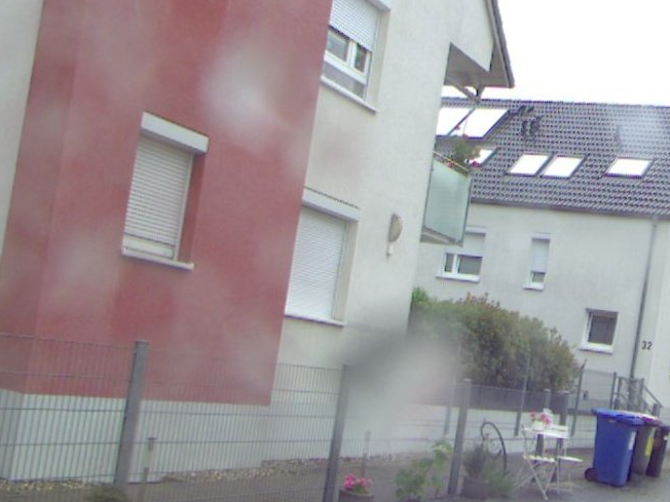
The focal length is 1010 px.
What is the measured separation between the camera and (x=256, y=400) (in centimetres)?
1150

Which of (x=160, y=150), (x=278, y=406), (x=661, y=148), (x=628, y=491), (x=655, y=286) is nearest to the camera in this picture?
(x=160, y=150)

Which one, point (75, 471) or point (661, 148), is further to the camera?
point (661, 148)

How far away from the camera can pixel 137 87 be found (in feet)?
32.2

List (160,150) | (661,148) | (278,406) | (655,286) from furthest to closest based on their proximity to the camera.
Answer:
1. (661,148)
2. (655,286)
3. (278,406)
4. (160,150)

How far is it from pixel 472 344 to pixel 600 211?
1107 centimetres

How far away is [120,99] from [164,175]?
37.4 inches

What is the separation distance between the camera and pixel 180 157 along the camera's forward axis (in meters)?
10.5

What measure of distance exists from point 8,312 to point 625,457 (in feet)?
28.8

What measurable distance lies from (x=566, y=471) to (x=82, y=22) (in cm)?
861

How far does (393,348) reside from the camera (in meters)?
14.8

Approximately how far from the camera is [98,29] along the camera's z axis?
9.44 metres

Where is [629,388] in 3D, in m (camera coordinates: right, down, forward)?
(7.67, 3.43, 25.60)

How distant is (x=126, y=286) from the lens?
32.4ft

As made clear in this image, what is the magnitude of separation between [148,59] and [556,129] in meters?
23.6

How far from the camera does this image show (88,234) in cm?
948

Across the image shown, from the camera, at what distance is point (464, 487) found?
10.8m

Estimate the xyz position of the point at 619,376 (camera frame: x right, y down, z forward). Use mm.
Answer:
(7427, 3156, 25811)

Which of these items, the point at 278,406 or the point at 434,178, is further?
the point at 434,178

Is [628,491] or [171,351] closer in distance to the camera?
[171,351]

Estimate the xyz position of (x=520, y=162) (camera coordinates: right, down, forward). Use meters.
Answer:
(5.57, -2.57, 30.40)

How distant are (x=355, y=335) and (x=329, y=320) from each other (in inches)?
25.5

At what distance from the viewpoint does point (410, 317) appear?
15.2 meters
